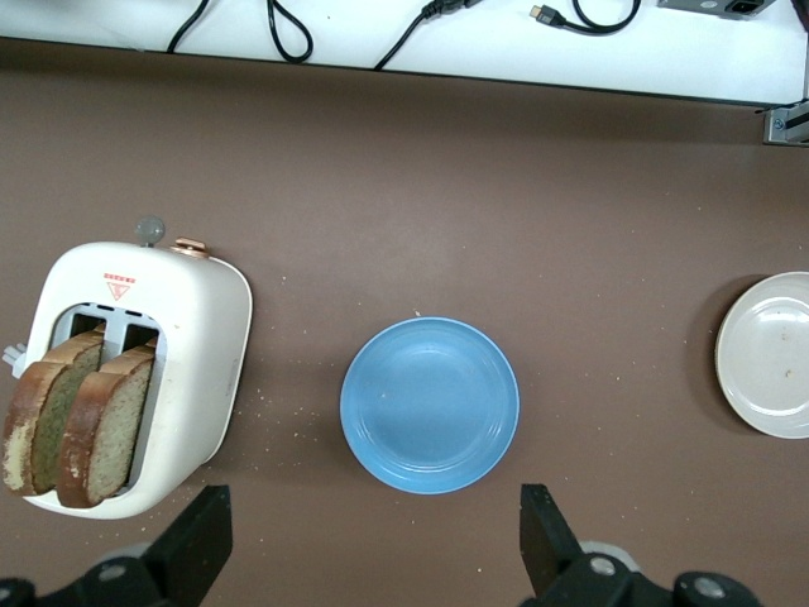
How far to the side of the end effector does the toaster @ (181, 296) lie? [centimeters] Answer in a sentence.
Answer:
Lining my fingers up with the toaster @ (181, 296) takes a sideways move of 17.0 cm to the left.
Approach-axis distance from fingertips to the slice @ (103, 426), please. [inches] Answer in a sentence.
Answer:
In the pointing direction, the distance still to close between the jaws and the slice @ (103, 426) is 6.4 in.
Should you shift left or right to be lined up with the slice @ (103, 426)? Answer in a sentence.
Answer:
Relative to my fingers, the slice @ (103, 426) is on my left.
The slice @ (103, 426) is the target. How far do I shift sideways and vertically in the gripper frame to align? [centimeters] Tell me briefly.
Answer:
Shift 19.7 cm to the left and 3.2 cm down.
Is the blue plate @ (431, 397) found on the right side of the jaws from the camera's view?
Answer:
Yes.
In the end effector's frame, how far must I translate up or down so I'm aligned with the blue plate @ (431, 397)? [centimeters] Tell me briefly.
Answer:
You'd move 7.4 cm down.
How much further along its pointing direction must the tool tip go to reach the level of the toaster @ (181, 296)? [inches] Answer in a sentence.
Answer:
Ignoring sideways offset, the toaster @ (181, 296) is ahead of the fingertips along the gripper's pointing direction by 8.9 in.
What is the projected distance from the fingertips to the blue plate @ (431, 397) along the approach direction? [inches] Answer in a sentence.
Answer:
In the gripper's forward direction, the gap from the tips to the blue plate @ (431, 397) measures 15.4 in.
